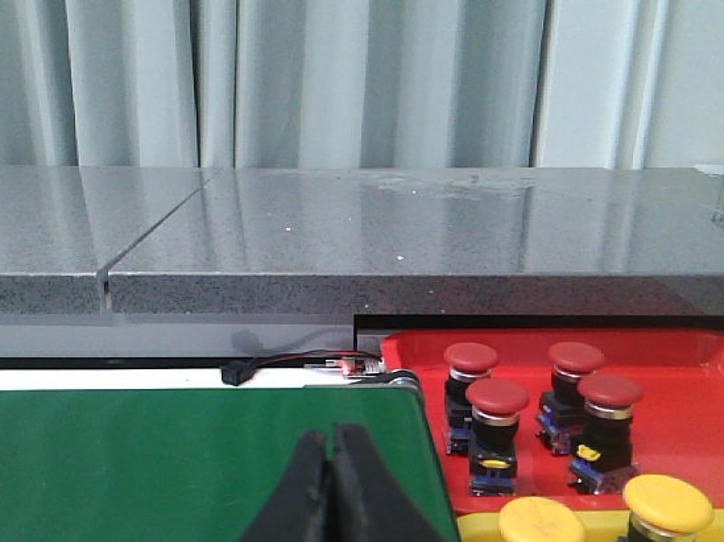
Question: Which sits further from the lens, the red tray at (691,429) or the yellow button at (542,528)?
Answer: red tray

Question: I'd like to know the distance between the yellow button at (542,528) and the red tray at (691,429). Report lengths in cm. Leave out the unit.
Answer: 29.1

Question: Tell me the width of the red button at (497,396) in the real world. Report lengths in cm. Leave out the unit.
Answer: 3.7

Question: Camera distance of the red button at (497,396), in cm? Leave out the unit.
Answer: 40.1

